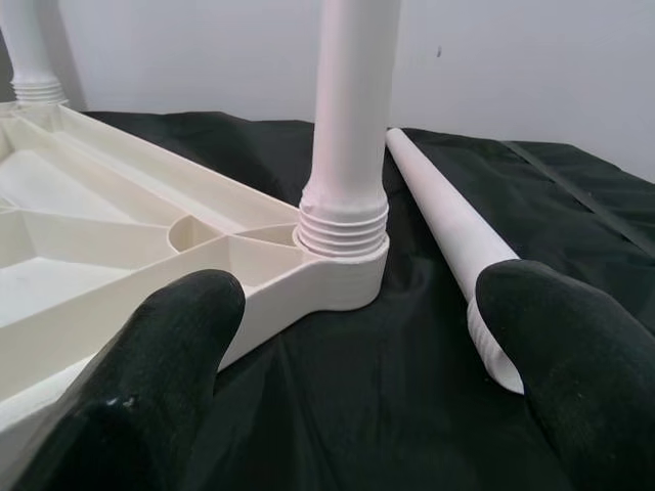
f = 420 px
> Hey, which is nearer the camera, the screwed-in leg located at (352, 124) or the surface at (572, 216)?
screwed-in leg located at (352, 124)
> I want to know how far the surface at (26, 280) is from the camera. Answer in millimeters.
227
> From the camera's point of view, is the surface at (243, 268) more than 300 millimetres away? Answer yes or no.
no
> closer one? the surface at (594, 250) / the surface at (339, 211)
surface at (339, 211)
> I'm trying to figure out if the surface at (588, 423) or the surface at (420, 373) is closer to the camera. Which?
surface at (588, 423)
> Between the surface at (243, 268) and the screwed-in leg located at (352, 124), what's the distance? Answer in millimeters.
103
